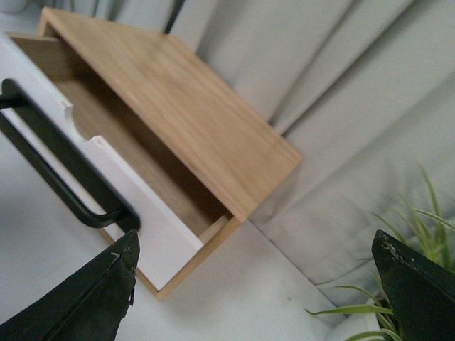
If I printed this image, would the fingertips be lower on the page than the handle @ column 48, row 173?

Yes.

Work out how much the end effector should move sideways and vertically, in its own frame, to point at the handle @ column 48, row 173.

162mm left and 51mm down.

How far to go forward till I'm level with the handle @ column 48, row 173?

132mm.

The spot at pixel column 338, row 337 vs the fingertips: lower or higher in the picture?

Lower.

